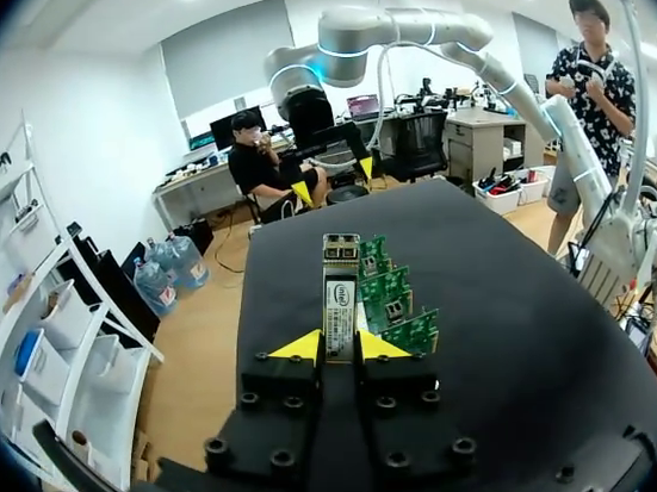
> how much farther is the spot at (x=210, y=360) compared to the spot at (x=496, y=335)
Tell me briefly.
Roughly 0.95 m farther from the camera.
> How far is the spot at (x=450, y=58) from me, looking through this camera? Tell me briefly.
About 0.48 m.
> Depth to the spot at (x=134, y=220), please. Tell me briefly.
Maybe 1.93 m.
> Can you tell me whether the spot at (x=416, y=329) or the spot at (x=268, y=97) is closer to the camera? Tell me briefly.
Closer: the spot at (x=416, y=329)
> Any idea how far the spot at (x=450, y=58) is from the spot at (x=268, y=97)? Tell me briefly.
Around 2.74 m, point to point.
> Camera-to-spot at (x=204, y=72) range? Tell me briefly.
Maybe 2.32 m.
